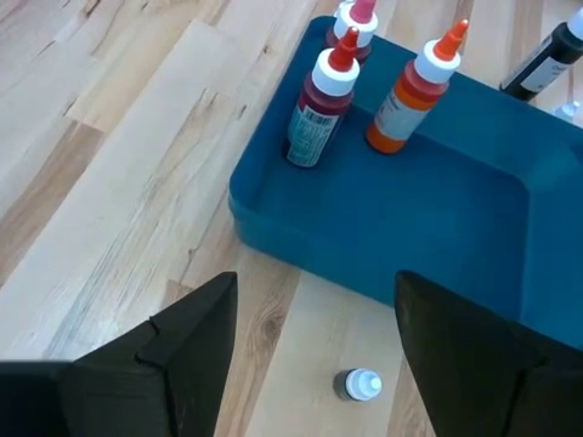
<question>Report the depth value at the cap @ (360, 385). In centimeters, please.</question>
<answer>Approx. 22.8cm</answer>
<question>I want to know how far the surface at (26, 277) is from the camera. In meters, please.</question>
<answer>Approx. 0.245m</answer>
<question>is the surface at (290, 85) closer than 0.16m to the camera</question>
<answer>No</answer>
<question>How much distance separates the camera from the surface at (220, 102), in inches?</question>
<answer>Approx. 13.2in</answer>
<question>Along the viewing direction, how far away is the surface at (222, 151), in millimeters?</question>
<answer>Approx. 316mm</answer>
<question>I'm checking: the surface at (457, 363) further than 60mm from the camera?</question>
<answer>Yes</answer>
